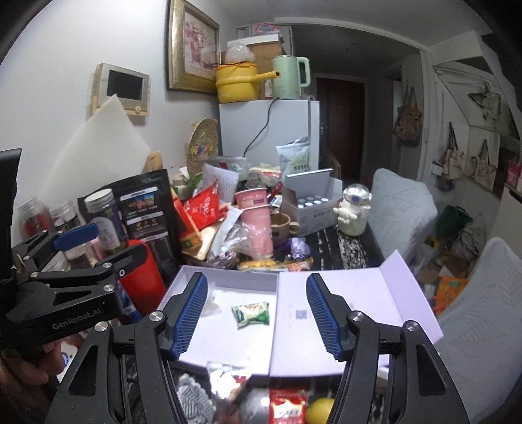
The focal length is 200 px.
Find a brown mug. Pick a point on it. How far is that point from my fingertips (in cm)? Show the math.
Where the fingertips would meet: pixel (258, 277), depth ≈ 12.9 cm
Brown mug: pixel (281, 225), depth ≈ 55.4 cm
Ahead = object depth − fingertip depth = 55.4 − 12.9 = 42.5 cm
Right of the fingertips ≈ 6.7 cm
Down from the fingertips ≈ -2.7 cm
Straight-line distance = √(ahead² + right² + down²) = √(42.5² + 6.7² + (-2.7)²) = 43.1 cm
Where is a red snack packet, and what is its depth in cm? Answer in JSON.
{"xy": [202, 208], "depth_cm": 56.1}
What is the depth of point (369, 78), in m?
2.463
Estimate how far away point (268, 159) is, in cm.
99.4
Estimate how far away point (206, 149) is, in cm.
69.9
